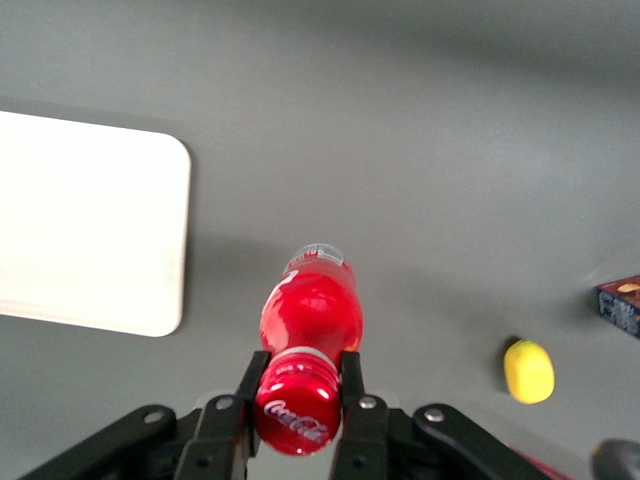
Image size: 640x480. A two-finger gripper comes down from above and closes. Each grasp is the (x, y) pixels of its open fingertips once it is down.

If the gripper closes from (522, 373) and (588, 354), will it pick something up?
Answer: No

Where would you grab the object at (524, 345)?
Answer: [[490, 373], [559, 365]]

